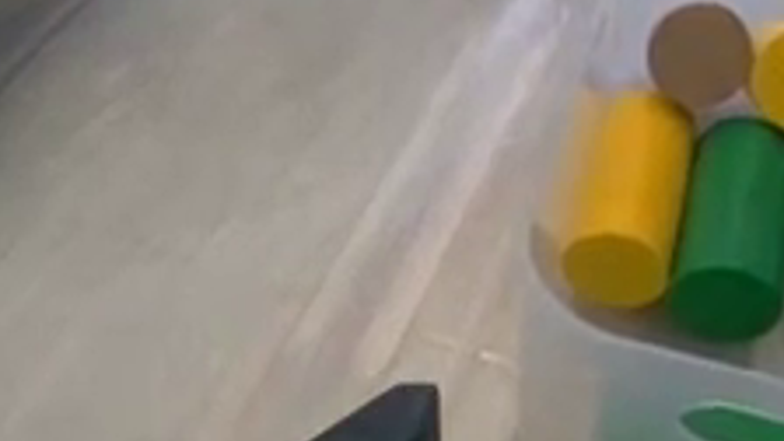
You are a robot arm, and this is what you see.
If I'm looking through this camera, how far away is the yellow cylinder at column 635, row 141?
Depth: 31.9 cm.
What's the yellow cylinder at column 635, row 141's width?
Around 3.1 cm, I'd say.
